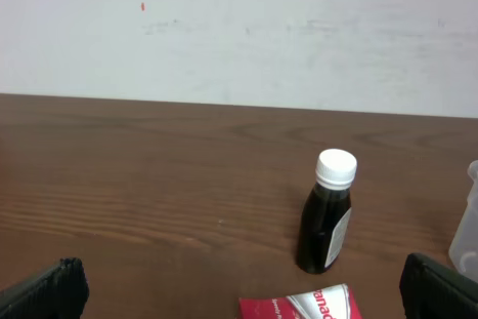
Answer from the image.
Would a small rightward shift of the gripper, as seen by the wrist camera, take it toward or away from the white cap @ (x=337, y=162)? toward
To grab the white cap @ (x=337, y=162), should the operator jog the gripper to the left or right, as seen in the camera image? right
